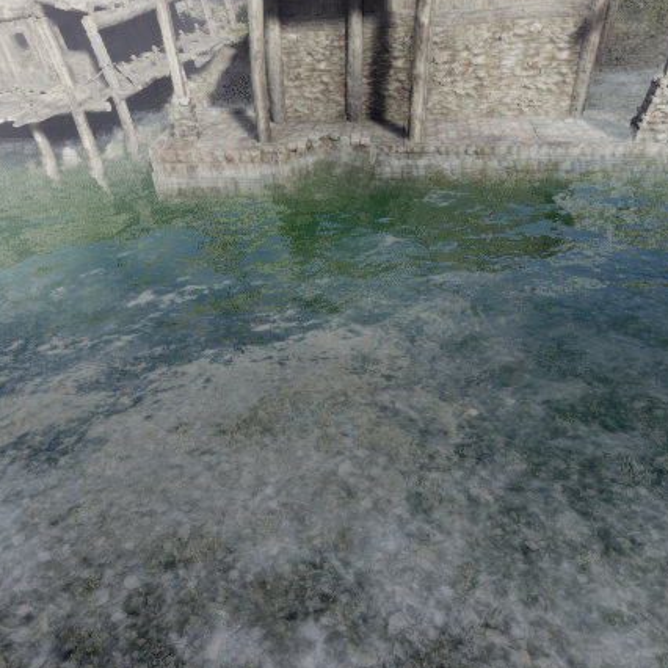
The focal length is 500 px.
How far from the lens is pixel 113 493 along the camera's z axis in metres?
7.45

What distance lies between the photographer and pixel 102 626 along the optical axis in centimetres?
560

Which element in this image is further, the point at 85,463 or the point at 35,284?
the point at 35,284

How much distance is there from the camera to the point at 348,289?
11.9 meters

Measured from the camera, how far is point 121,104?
1915 cm

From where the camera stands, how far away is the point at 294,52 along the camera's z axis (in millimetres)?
16646

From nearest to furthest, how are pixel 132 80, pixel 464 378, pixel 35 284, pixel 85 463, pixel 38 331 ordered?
pixel 85 463 → pixel 464 378 → pixel 38 331 → pixel 35 284 → pixel 132 80

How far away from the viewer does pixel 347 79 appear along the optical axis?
1672 centimetres

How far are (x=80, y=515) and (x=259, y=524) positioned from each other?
107 inches

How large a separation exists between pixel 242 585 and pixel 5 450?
5231mm

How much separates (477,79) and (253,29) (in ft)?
23.6

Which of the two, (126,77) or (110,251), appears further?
(126,77)

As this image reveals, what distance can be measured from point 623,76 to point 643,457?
17843mm

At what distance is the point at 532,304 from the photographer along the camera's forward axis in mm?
10963

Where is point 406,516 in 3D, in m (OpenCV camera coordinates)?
(1.00, 2.55, 6.86)

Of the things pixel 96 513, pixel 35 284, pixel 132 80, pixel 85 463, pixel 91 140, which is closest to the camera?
pixel 96 513

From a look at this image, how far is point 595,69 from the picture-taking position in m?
20.4

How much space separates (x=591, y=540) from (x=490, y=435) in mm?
2069

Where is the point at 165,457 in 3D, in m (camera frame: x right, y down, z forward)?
(-2.79, 2.04, 8.03)

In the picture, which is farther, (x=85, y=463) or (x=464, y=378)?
(x=464, y=378)

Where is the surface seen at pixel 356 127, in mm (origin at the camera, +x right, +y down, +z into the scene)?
(700, -6725, 17007)

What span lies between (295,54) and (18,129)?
12797 millimetres

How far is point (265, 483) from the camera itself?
24.5 ft
